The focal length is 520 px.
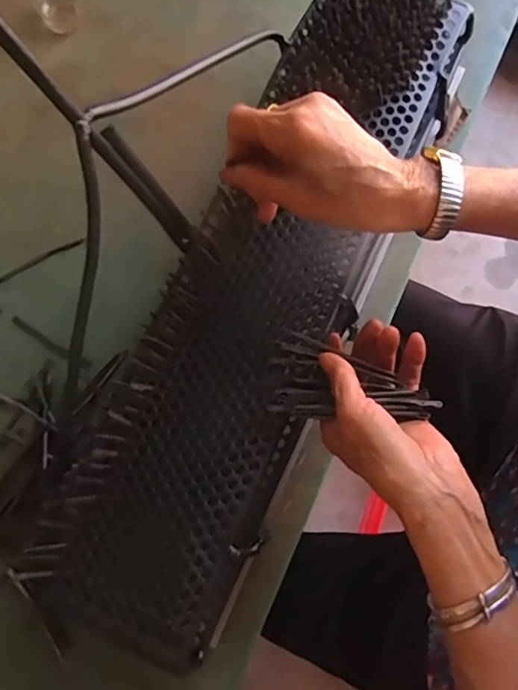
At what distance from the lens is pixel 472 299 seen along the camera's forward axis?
1.165 metres

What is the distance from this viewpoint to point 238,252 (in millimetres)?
450

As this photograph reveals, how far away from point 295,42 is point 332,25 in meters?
0.036

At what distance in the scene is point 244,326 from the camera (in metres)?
0.426

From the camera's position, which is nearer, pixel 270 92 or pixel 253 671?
pixel 270 92

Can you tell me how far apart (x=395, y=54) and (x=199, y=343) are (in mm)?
303

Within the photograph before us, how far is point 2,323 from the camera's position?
22.03 inches

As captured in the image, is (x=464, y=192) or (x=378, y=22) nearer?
(x=464, y=192)

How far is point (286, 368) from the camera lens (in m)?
0.403

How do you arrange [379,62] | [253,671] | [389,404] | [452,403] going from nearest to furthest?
1. [389,404]
2. [379,62]
3. [452,403]
4. [253,671]

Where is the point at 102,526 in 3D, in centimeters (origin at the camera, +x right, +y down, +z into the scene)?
(-11.9, 14.1, 41.2)

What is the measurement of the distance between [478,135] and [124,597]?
4.271 ft

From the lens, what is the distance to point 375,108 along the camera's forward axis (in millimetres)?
448

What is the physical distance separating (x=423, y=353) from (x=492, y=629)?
7.22 inches

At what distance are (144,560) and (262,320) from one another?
8.02 inches

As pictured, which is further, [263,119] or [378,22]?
[378,22]

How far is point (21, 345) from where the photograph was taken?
0.550 metres

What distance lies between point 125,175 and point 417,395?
0.257m

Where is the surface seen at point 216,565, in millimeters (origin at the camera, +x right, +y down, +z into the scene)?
(-30, 162, 381)

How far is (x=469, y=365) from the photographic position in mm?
548

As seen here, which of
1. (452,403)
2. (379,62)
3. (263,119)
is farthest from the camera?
(452,403)

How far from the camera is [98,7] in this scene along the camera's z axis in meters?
0.647

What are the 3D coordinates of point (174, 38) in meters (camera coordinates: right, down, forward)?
(-0.093, -0.347, 0.627)
